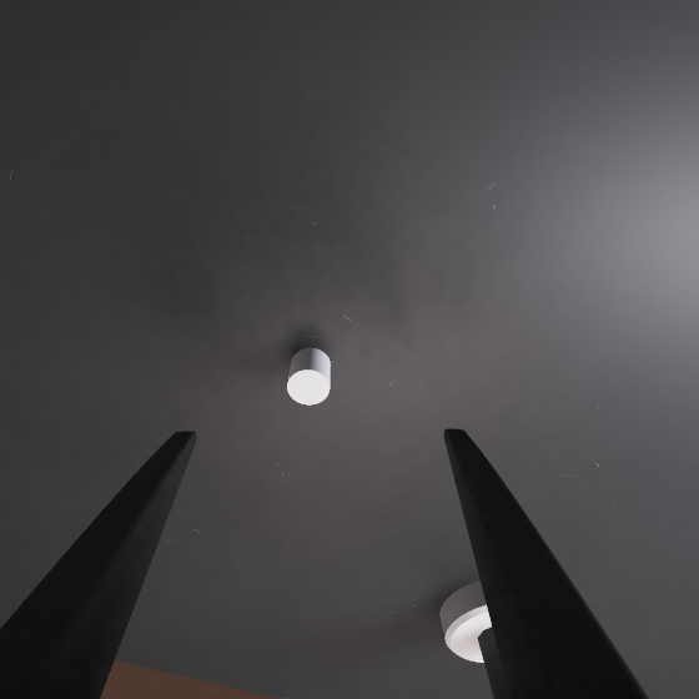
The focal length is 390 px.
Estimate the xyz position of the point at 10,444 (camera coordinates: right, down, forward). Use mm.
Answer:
(-186, 52, 213)

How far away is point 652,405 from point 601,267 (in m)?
0.10

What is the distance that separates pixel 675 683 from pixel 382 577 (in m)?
0.37

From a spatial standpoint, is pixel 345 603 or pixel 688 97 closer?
pixel 688 97

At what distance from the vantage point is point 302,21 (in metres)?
0.13

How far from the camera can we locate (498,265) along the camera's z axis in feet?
0.56

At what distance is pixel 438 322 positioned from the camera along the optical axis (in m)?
0.18

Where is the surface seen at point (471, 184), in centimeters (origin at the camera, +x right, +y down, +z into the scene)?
(4.8, -6.6, 15.4)

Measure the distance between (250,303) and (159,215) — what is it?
5.0 cm

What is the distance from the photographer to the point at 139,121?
0.14 metres

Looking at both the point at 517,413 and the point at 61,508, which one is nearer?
the point at 517,413

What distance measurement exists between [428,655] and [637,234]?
14.77 inches

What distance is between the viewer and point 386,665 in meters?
0.35

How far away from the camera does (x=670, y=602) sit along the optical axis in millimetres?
315

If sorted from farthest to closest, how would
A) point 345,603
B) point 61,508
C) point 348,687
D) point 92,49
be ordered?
point 348,687 > point 345,603 > point 61,508 > point 92,49

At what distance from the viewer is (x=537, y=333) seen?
0.19 metres

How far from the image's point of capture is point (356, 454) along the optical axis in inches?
8.83
